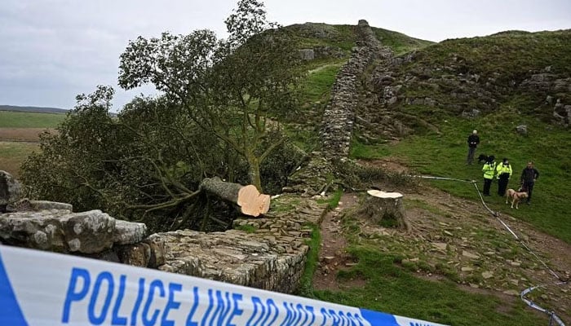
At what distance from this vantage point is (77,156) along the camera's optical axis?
13258 millimetres

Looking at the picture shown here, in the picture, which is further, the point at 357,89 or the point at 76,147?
the point at 357,89

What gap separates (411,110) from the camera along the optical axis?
26.6 meters

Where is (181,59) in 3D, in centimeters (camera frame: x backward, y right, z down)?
(-1371, -319, -317)

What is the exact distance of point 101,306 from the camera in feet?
7.04

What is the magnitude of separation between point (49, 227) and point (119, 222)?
3.14 ft

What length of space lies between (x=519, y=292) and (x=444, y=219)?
159 inches

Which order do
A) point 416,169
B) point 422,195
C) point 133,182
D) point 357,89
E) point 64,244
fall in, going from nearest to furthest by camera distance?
point 64,244 → point 133,182 → point 422,195 → point 416,169 → point 357,89

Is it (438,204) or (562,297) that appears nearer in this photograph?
(562,297)

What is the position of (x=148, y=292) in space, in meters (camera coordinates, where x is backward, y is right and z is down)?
(-2.30, -0.71, 0.67)

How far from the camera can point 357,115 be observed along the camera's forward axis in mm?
26219

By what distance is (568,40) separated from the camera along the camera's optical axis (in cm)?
3203

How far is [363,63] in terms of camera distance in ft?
123

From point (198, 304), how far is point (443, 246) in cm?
961

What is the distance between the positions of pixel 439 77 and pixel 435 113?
4386 mm

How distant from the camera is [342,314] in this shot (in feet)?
11.2

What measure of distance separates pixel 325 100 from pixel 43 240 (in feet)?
86.4

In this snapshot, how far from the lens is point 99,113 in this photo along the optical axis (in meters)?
13.9

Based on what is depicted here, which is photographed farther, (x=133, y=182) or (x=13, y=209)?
(x=133, y=182)

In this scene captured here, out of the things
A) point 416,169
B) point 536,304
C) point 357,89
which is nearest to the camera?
point 536,304

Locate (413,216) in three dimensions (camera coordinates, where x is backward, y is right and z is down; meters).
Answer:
(-12.93, 3.72, 1.55)

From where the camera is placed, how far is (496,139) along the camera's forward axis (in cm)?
2233

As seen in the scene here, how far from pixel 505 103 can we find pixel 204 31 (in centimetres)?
1992
